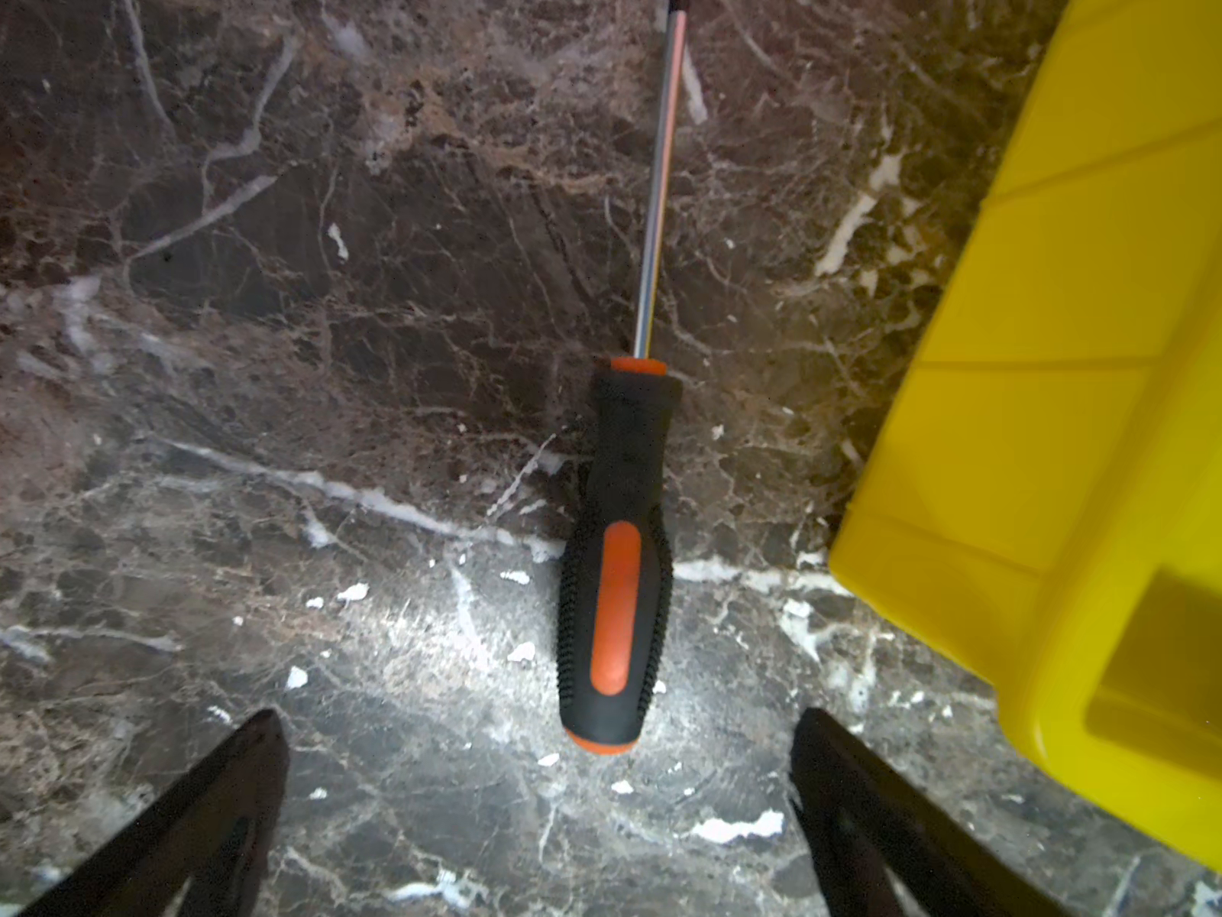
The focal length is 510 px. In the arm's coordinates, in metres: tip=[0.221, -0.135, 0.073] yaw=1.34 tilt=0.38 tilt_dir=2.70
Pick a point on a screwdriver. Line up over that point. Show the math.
Screwdriver: pixel (613, 571)
Spot straight below the gripper: (514, 599)
Gap right in the picture ≈ 0.024 m
Gap up in the picture ≈ 0.018 m
Picture right, in the arm's axes = (cos(yaw), sin(yaw)) = (cos(1.34), sin(1.34)) = (0.229, 0.973)
Picture up, in the arm's axes = (-sin(yaw), cos(yaw)) = (-0.973, 0.229)
Move = gap right × picture right + gap up × picture up = 0.024 × (0.229, 0.973) + 0.018 × (-0.973, 0.229) = (-0.012, 0.027) m
Goal = tip + move = (0.221, -0.135) + (-0.012, 0.027) = (0.209, -0.108) m
Length of the move = √((-0.012)² + 0.027²) = 0.030 m
Lined up before moving (within 0.02 m)? 0.030 ≥ 0.02, so no
